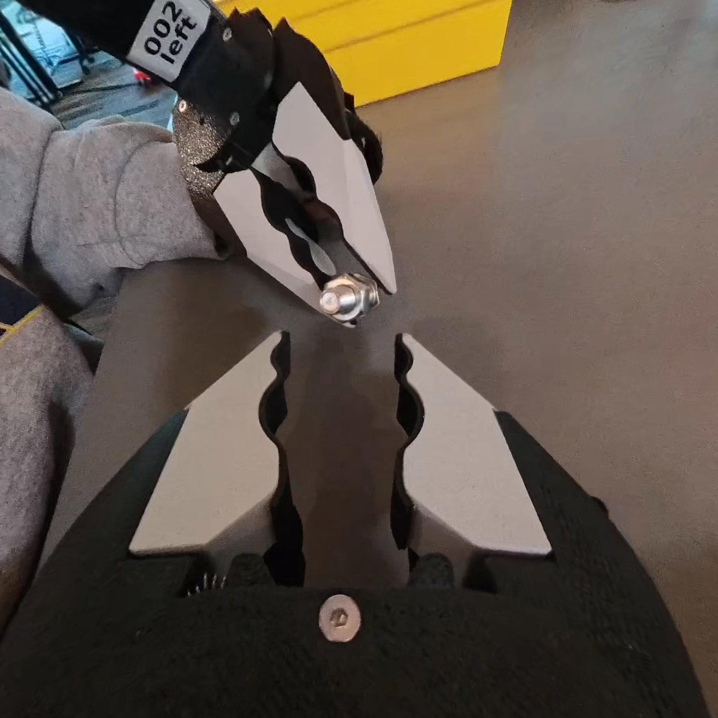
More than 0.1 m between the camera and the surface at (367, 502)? Yes
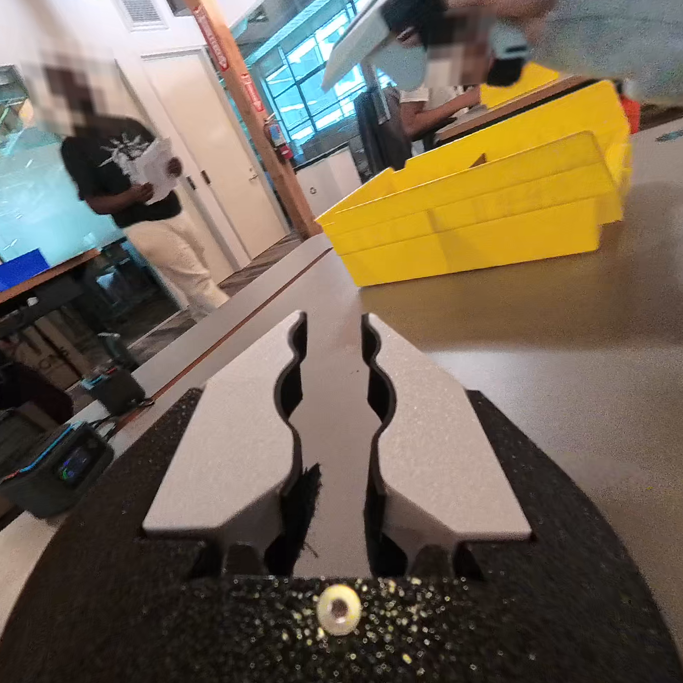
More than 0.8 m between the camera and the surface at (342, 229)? No
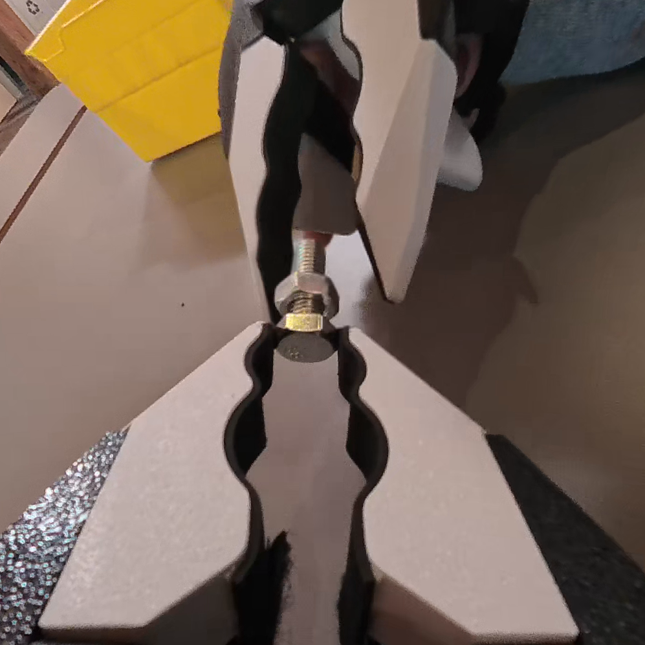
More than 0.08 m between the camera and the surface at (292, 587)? Yes
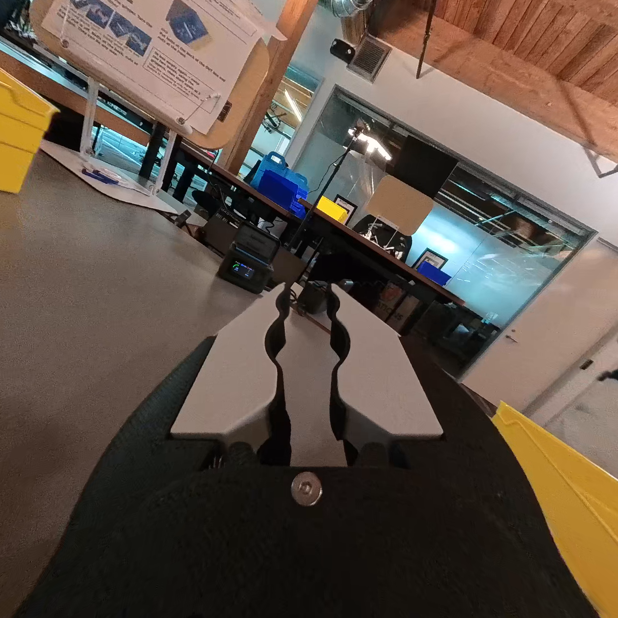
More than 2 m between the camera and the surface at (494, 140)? Yes
